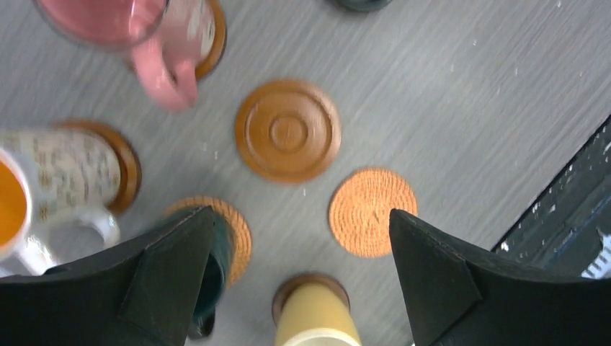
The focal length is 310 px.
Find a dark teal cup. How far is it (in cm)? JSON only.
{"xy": [217, 272], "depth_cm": 25.4}
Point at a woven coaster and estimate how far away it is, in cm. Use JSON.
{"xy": [374, 191], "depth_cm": 34.0}
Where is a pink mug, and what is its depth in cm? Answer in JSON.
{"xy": [160, 32], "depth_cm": 19.9}
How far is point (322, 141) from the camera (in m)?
0.324
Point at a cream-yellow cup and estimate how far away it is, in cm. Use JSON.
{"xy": [315, 322], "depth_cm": 26.2}
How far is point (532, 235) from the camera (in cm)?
36.1
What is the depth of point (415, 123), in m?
0.335
